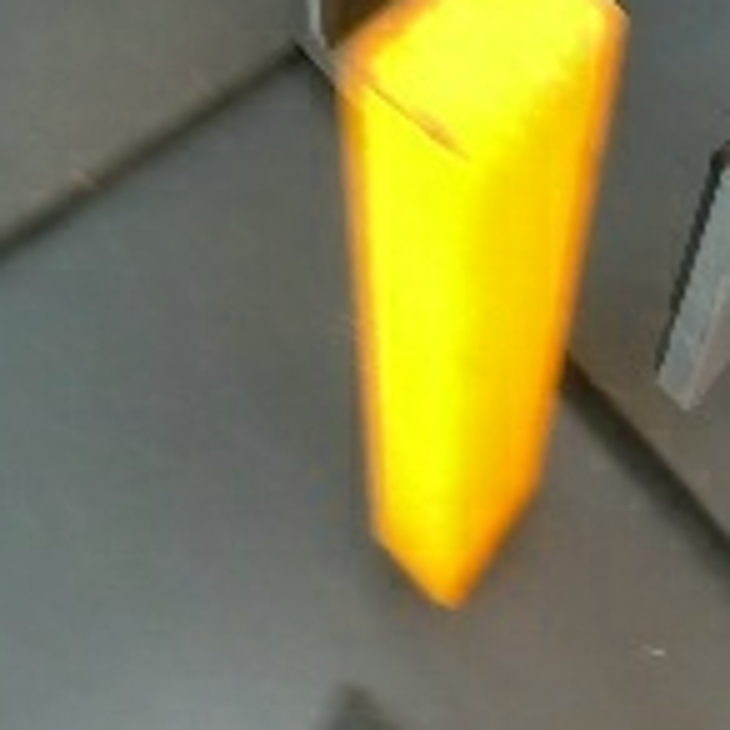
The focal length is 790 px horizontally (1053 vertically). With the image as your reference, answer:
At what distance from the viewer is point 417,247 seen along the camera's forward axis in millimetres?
156

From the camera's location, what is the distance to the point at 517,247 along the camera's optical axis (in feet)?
0.53

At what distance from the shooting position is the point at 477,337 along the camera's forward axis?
169 mm

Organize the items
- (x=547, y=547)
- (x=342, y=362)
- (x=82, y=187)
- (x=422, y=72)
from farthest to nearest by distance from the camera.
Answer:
(x=82, y=187)
(x=342, y=362)
(x=547, y=547)
(x=422, y=72)

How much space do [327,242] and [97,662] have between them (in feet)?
0.48

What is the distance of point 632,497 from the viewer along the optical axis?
0.884 feet

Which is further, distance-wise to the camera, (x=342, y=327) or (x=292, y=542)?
(x=342, y=327)

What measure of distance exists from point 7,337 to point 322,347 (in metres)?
0.12

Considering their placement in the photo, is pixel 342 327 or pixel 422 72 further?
pixel 342 327

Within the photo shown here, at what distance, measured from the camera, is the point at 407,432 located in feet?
0.67

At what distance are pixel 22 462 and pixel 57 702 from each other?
6.9 cm

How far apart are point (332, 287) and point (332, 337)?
18mm

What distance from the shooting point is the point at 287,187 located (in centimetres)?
34.2

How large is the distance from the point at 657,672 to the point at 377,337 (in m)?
0.13

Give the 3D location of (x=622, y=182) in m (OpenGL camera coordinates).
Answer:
(0.093, 0.049, -0.272)

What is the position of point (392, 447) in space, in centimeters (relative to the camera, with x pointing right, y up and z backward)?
(0.8, -1.7, -21.6)

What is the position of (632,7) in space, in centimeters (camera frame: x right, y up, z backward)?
(9.7, 9.8, -27.1)

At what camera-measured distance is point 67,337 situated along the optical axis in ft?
1.03

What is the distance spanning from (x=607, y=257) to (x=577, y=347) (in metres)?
0.03

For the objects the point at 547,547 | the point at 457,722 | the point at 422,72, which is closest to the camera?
the point at 422,72

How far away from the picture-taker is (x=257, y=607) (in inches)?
10.29

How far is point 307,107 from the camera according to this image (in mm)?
364
